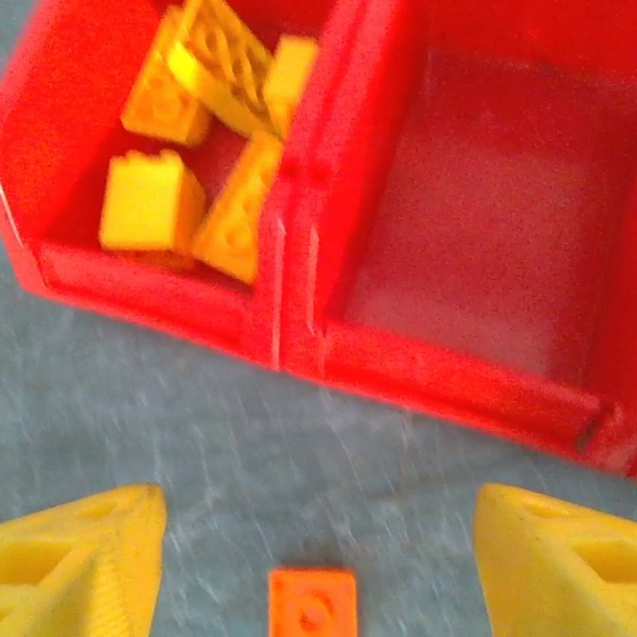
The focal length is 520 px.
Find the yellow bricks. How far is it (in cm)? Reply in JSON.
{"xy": [153, 199], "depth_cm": 21.4}
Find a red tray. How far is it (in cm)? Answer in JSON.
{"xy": [287, 325], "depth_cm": 17.8}
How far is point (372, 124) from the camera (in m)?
0.179
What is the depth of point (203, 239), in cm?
22.6
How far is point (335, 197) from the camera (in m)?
0.160
